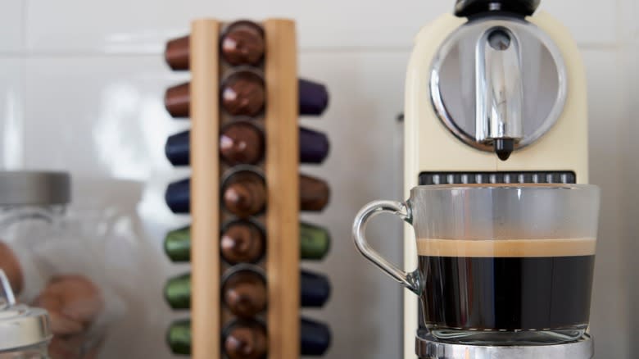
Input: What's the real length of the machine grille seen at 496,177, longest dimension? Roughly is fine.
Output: 4 inches
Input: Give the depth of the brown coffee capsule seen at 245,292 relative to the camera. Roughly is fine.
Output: 29 inches
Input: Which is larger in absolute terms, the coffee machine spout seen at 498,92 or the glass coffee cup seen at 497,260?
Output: The glass coffee cup
